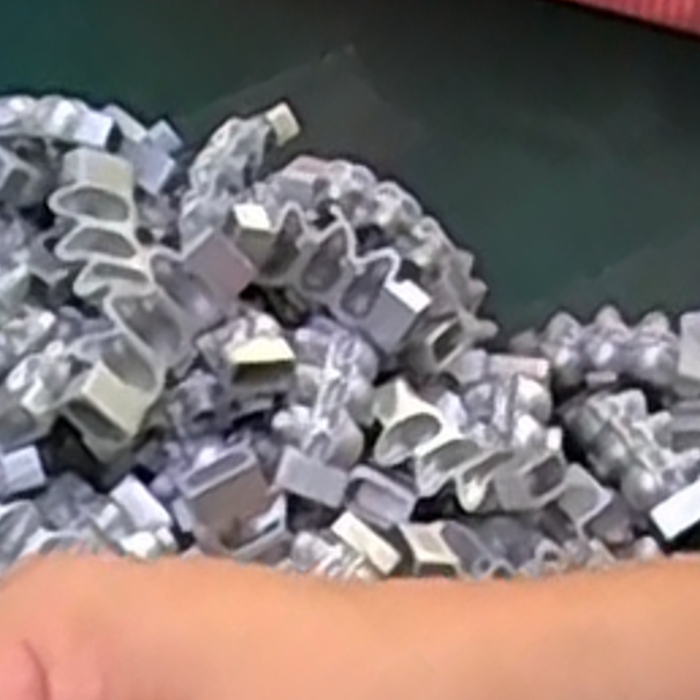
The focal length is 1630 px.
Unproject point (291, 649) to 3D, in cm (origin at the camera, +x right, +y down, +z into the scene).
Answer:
(-0.8, 4.0, 22.4)

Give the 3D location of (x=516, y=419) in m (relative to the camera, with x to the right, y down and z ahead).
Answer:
(0.036, 0.015, 0.358)

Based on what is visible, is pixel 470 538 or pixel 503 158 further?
pixel 503 158

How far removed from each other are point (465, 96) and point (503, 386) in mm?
138

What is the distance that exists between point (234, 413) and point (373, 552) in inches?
1.68

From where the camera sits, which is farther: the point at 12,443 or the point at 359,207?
the point at 359,207

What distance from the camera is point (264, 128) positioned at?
1.233 feet

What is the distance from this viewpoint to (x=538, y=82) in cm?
47.8

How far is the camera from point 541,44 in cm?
48.6

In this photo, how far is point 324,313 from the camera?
355 millimetres

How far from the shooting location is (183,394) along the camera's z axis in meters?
0.336

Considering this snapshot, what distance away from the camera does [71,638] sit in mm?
227

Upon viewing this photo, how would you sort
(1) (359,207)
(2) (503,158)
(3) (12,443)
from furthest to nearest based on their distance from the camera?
(2) (503,158), (1) (359,207), (3) (12,443)

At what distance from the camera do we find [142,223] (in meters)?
0.366

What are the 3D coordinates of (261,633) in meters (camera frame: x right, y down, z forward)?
(-0.012, 0.038, 0.226)

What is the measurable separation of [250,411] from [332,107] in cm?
15.2

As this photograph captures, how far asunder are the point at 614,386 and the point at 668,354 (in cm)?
1.5

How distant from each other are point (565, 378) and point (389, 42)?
0.459 ft

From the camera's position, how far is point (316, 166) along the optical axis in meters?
0.361

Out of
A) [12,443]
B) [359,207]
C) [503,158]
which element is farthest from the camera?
[503,158]

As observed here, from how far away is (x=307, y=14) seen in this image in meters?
0.490

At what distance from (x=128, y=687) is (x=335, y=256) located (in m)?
0.148
